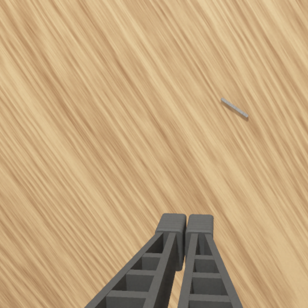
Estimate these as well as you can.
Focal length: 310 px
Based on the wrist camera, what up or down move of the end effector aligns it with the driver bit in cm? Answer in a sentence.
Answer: It's 3.2 cm up.
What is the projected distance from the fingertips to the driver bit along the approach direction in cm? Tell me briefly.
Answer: Around 27.6 cm to go.
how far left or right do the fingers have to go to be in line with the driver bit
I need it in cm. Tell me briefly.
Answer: Estimate: 3.2 cm right.
